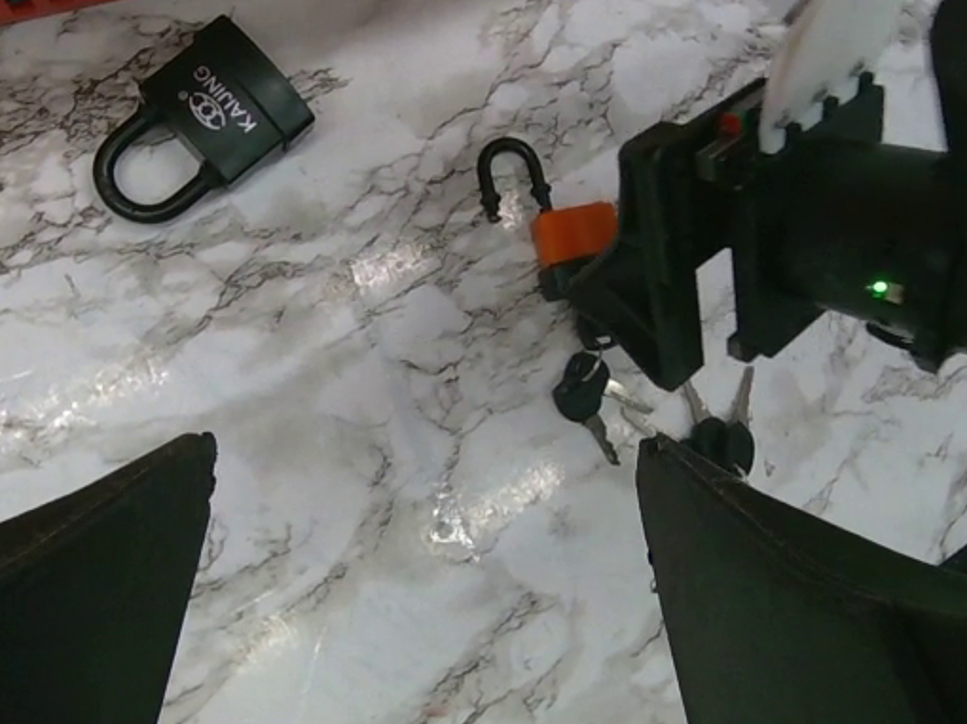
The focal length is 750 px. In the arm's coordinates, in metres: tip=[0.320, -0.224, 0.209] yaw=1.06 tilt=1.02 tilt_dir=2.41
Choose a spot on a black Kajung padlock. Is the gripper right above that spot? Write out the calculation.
Black Kajung padlock: at (207, 112)
Going straight down, the gripper lands at: (302, 445)
Gap right in the picture ≈ -0.044 m
Gap up in the picture ≈ 0.134 m
Picture right, in the arm's axes = (cos(yaw), sin(yaw)) = (cos(1.06), sin(1.06)) = (0.489, 0.872)
Picture up, in the arm's axes = (-sin(yaw), cos(yaw)) = (-0.872, 0.489)
Move = gap right × picture right + gap up × picture up = -0.044 × (0.489, 0.872) + 0.134 × (-0.872, 0.489) = (-0.138, 0.027) m
New position = tip + move = (0.320, -0.224) + (-0.138, 0.027) = (0.182, -0.197) m
Distance to move = √((-0.138)² + 0.027²) = 0.141 m
Lined up (within 0.02 m)? 0.141 ≥ 0.02, so no
